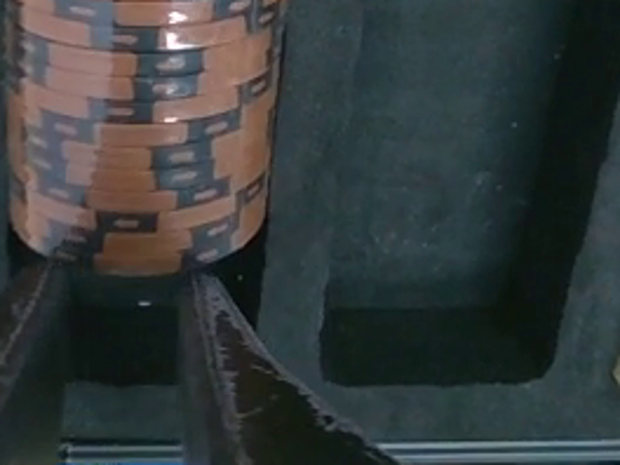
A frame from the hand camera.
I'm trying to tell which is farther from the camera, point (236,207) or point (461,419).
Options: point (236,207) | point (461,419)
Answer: point (461,419)
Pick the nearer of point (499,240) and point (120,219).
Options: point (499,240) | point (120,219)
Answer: point (120,219)
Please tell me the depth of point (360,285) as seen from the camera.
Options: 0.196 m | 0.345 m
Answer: 0.196 m
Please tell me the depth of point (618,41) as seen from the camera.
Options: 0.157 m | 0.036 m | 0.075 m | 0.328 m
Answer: 0.157 m
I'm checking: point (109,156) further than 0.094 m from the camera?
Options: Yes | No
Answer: Yes
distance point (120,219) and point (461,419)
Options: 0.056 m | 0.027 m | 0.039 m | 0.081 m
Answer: 0.081 m
